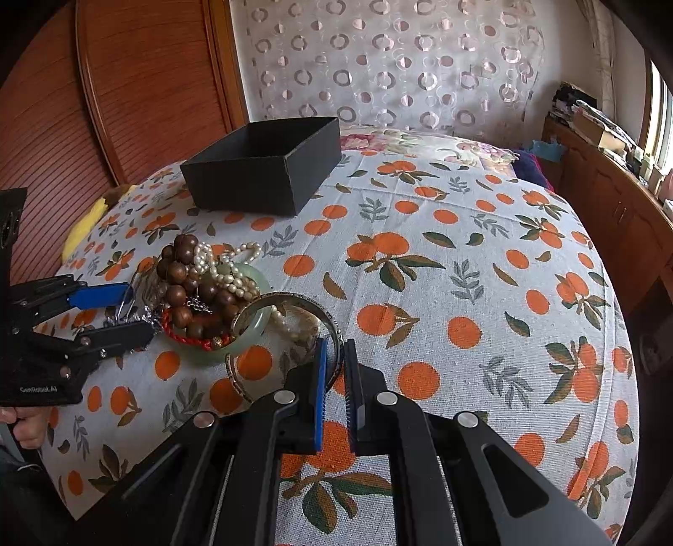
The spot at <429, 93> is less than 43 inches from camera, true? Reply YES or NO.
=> NO
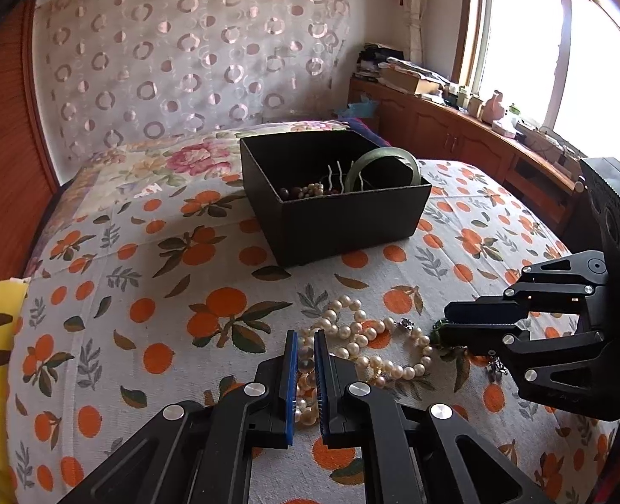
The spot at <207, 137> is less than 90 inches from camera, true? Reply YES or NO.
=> YES
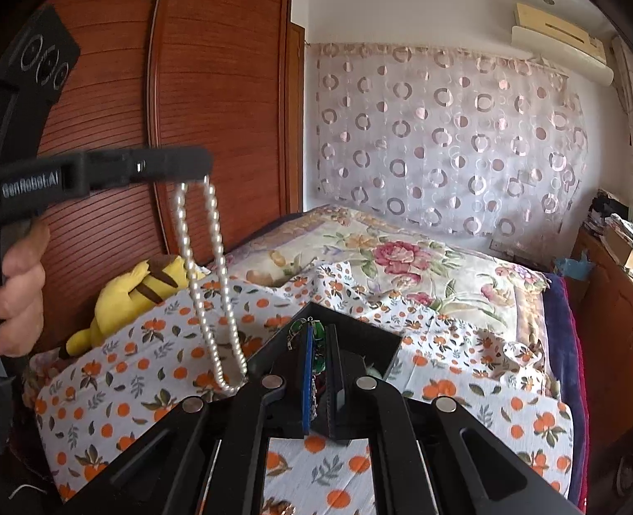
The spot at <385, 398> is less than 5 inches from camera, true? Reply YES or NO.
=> YES
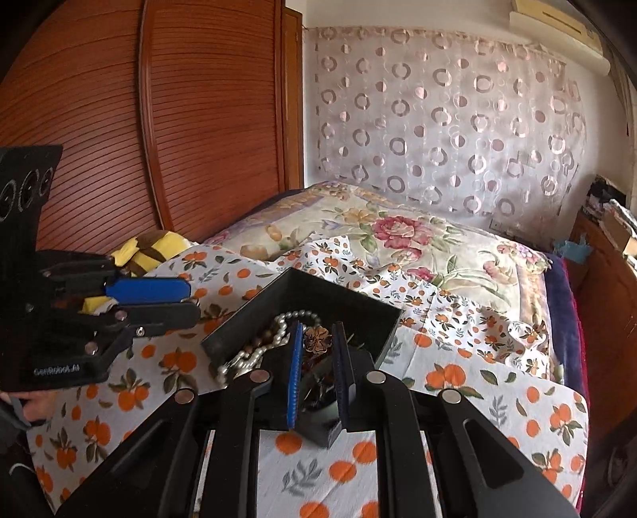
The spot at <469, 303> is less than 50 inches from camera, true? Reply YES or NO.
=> YES
